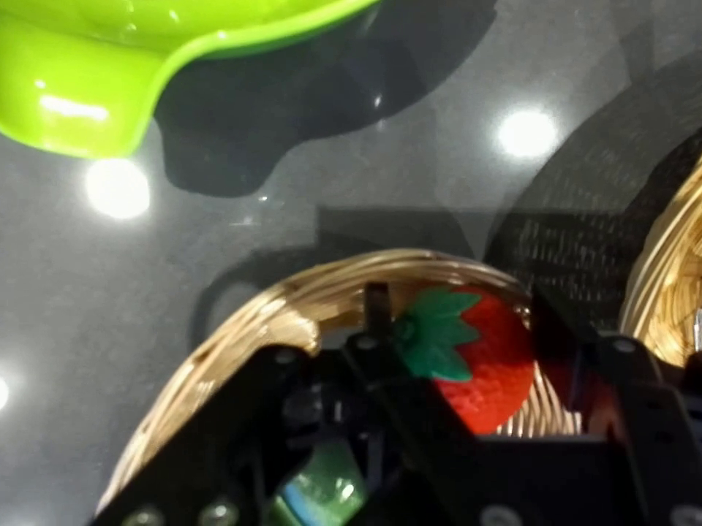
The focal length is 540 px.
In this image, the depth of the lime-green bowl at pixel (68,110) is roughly 12.2 cm.
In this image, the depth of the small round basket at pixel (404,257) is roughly 17.0 cm.
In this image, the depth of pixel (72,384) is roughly 21.2 cm.
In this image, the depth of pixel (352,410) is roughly 11.8 cm.
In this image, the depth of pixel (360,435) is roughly 11.5 cm.
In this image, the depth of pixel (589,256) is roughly 23.6 cm.
